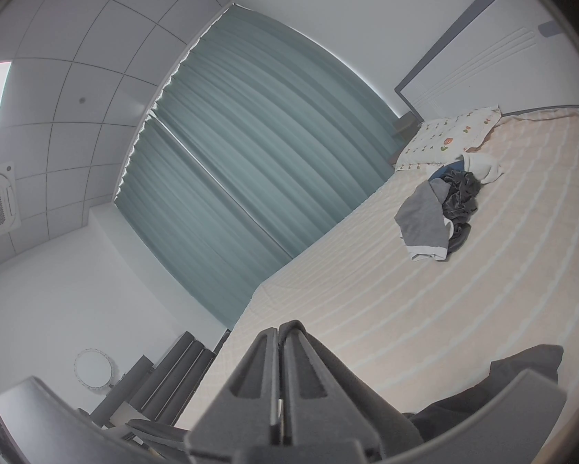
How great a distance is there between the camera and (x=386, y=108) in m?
1.339

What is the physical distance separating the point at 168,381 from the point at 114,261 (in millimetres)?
1786

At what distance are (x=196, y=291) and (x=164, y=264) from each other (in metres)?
0.646

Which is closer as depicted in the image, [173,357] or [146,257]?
[173,357]

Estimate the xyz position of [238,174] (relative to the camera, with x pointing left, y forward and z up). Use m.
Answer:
(0.516, 1.729, 0.587)

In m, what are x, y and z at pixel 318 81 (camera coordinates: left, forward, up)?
(-0.294, 1.349, 1.383)

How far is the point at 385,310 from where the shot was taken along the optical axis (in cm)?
42.1

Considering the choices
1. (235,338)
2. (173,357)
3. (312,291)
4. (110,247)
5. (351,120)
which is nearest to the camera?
(312,291)

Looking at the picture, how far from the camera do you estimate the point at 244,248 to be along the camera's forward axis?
1.983 meters

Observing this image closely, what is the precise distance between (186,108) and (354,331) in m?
2.404

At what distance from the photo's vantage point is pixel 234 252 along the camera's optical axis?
2.025 m

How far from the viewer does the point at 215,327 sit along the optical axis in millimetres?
2367

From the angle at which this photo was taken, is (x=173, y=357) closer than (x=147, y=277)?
Yes

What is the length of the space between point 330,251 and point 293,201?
816mm

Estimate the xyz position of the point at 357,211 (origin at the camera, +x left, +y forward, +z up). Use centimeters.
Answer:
(-48.7, 123.2, 14.8)

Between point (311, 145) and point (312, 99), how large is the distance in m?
0.433

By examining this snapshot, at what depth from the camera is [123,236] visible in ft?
6.627

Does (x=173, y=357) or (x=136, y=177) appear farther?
(x=136, y=177)

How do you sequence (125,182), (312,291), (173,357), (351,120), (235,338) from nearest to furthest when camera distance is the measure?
(312,291)
(235,338)
(351,120)
(173,357)
(125,182)

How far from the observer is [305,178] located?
1.648 metres

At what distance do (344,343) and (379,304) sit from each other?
14.3cm

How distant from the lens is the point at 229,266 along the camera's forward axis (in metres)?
2.101

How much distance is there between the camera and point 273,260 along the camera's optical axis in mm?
1963
